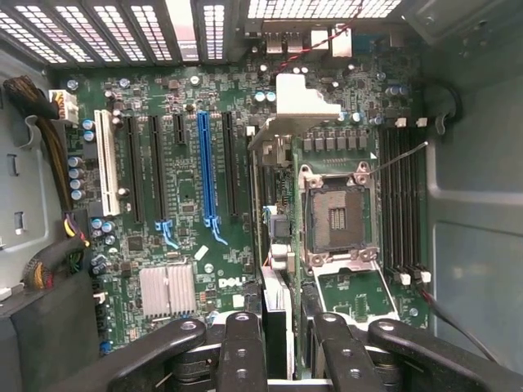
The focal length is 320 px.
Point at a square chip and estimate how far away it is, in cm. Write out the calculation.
Position in the image: (337, 228)
Endpoints: (336, 186), (336, 251)
Size in the image = 251 - 186 = 65 px
Physical size ≈ 6.0 cm
Distance from the camera = focal length × physical size / size in the image = 320 × 6.0 / 65 = 29.5 cm
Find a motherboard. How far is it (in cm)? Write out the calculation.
Position in the image: (191, 210)
Endpoints: (86, 210), (424, 184)
Size in the image = √((424 - 86)² + (210 - 184)²) = 339 px
Physical size ≈ 30.6 cm
Distance from the camera = focal length × physical size / size in the image = 320 × 30.6 / 339 = 28.9 cm
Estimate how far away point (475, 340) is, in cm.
24.2
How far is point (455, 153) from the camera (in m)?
0.276
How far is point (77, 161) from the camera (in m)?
0.262
